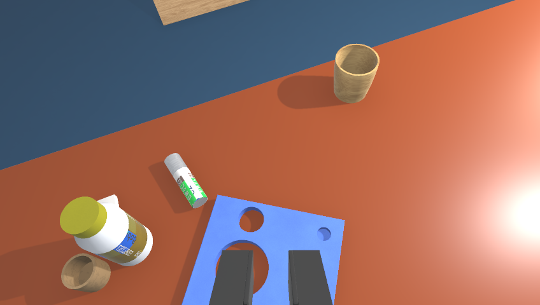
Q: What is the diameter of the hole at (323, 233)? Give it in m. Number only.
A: 0.013
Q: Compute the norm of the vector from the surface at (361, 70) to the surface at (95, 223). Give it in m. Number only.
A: 0.329
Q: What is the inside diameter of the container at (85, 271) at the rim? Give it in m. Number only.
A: 0.027
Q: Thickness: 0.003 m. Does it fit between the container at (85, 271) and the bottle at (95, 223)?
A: yes
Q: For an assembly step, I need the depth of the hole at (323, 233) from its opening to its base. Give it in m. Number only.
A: 0.006
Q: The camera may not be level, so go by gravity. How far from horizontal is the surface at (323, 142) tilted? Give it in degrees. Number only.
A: 0
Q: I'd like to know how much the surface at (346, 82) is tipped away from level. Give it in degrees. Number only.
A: 87
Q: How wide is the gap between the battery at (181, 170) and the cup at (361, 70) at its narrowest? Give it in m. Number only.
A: 0.196
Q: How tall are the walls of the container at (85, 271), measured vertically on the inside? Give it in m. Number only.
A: 0.023
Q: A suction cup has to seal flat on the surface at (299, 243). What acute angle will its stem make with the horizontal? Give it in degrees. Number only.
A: 90
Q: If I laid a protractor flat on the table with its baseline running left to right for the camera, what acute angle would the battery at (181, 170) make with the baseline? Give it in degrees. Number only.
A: 55
